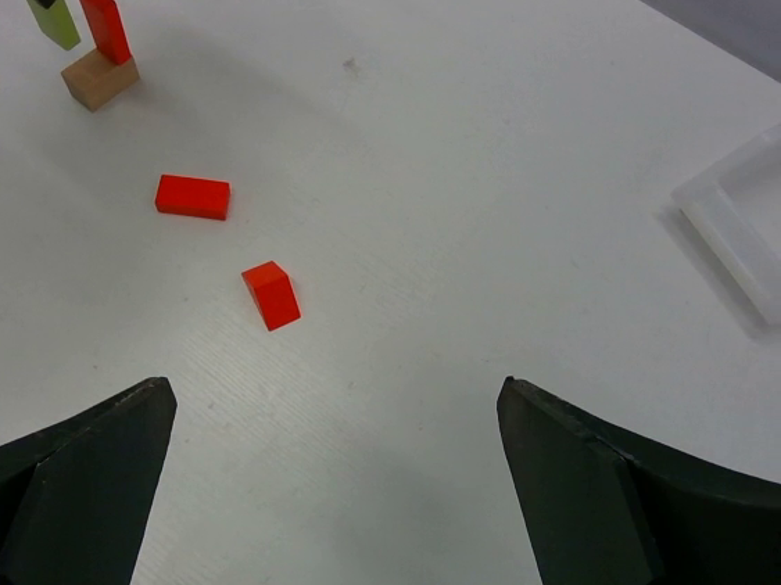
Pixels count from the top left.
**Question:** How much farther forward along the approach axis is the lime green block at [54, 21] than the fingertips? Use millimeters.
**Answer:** 283 millimeters

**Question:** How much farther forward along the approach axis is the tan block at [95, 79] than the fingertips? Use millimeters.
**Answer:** 313 millimeters

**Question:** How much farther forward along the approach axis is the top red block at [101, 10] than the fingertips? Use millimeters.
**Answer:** 310 millimeters

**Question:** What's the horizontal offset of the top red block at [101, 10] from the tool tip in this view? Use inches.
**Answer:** 6.2 inches to the left

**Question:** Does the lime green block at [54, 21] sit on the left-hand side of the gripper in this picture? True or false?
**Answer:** True

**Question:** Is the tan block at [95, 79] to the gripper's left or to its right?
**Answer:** Left

